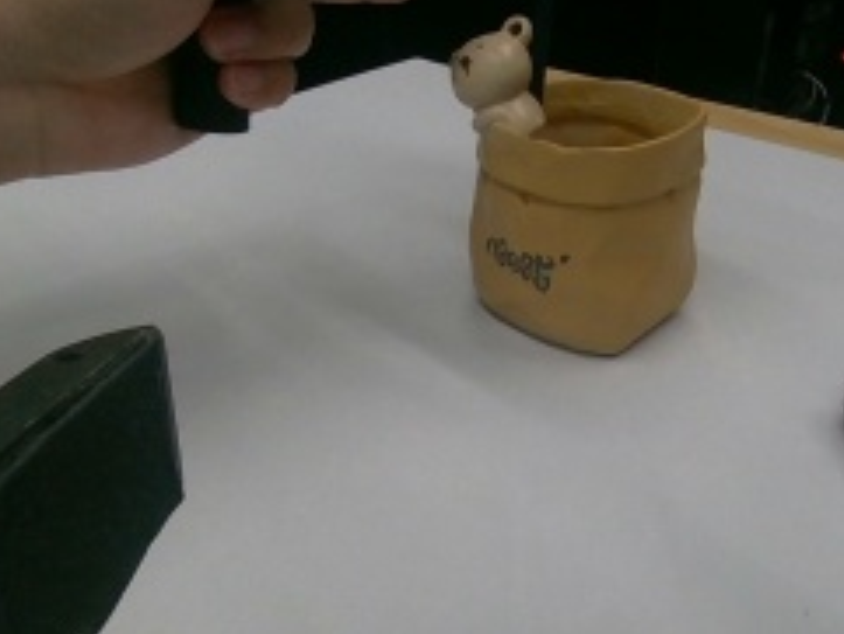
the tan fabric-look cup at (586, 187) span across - 7.5 centimeters
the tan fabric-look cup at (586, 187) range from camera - 23.4 centimeters
